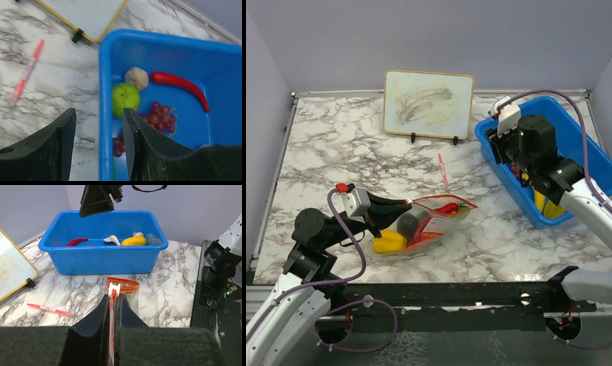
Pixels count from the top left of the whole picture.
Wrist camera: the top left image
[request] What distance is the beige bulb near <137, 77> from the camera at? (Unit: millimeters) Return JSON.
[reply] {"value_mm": 386}
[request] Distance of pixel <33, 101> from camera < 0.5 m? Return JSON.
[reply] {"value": true}
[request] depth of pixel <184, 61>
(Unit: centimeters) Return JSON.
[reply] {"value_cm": 39}
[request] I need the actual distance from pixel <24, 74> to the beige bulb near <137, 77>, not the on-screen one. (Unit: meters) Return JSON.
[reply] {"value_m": 0.22}
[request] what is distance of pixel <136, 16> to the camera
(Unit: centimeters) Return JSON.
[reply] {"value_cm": 48}
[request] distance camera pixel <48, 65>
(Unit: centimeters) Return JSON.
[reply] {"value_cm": 38}
